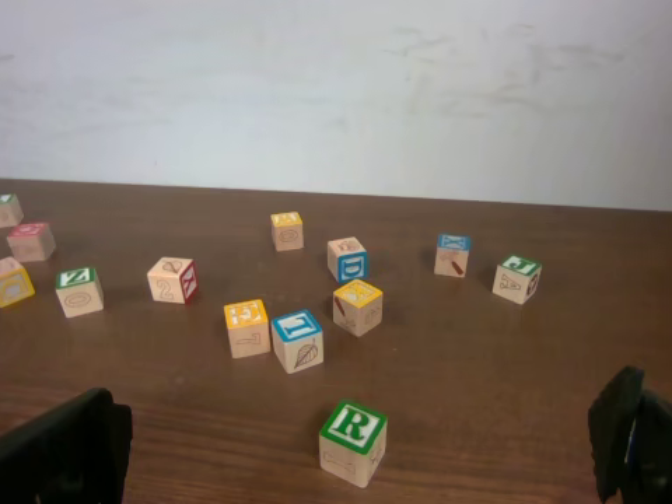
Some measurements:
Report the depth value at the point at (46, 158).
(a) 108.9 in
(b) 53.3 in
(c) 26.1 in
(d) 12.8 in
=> (c) 26.1 in
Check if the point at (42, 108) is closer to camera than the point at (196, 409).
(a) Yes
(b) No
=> (b) No
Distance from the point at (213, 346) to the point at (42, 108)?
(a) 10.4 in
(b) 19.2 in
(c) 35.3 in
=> (b) 19.2 in
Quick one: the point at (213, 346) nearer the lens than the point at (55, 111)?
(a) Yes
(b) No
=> (a) Yes
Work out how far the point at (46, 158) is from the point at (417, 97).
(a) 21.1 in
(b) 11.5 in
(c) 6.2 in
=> (a) 21.1 in
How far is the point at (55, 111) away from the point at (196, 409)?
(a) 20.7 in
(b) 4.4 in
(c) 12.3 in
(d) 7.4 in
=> (a) 20.7 in
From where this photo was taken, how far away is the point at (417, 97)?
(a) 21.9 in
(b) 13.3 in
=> (a) 21.9 in
